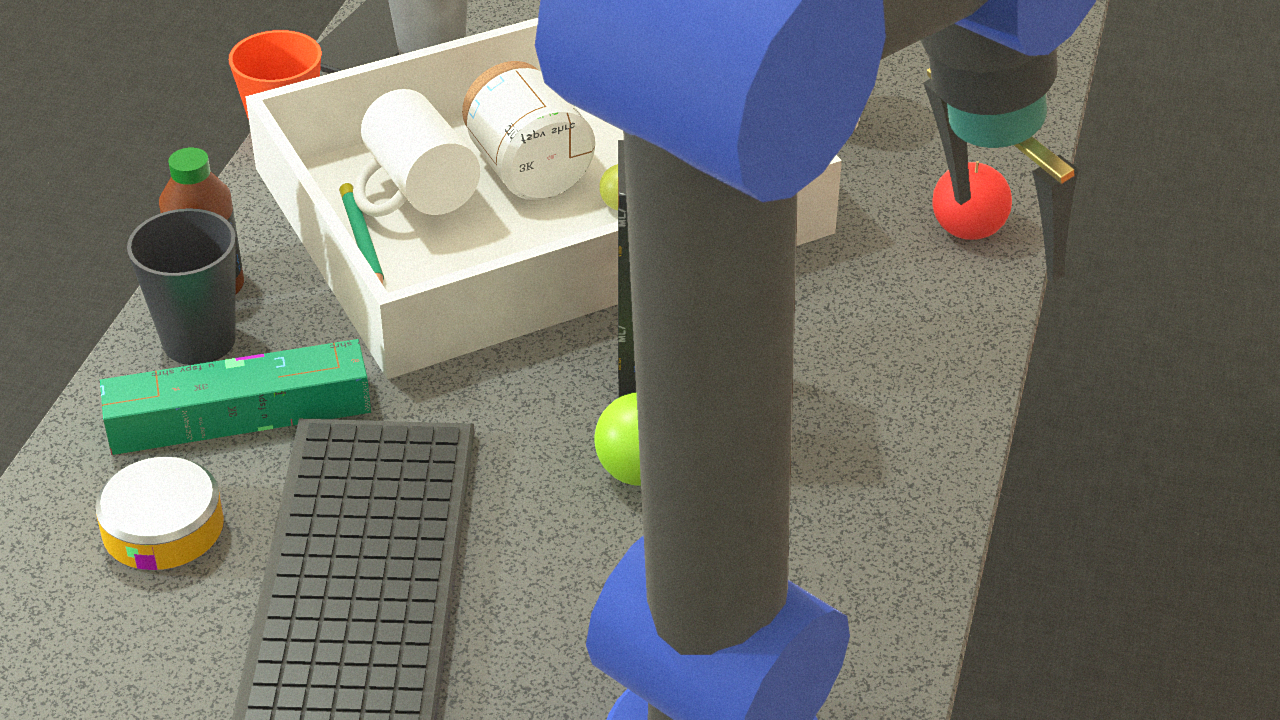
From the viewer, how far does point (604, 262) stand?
1.64 metres

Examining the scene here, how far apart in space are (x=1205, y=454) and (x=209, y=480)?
1.38 metres

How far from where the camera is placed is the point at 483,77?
176.6cm

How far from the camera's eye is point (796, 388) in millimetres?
1600

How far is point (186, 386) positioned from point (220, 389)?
0.03 m

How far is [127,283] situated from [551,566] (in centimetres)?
137.2

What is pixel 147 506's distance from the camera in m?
1.45

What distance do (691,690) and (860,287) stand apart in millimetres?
573

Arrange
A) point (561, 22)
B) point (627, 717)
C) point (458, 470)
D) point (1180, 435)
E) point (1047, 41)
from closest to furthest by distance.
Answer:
point (561, 22)
point (1047, 41)
point (627, 717)
point (458, 470)
point (1180, 435)

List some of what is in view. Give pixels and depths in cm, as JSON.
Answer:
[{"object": "cup", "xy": [190, 297], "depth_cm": 155.9}, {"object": "marker", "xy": [360, 229], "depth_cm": 171.6}]

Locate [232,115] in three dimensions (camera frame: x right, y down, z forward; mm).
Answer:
(-574, -344, 2950)

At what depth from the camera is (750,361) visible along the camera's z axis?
1.03 meters

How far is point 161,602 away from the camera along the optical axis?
56.49 inches

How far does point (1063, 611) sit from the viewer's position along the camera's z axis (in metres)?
2.27

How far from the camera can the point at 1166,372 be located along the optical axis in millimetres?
2563

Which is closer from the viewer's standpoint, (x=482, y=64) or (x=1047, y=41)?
(x=1047, y=41)

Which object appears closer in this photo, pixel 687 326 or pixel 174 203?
pixel 687 326

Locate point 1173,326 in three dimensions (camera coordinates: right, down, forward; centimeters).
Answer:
(66.9, -4.2, 262.7)
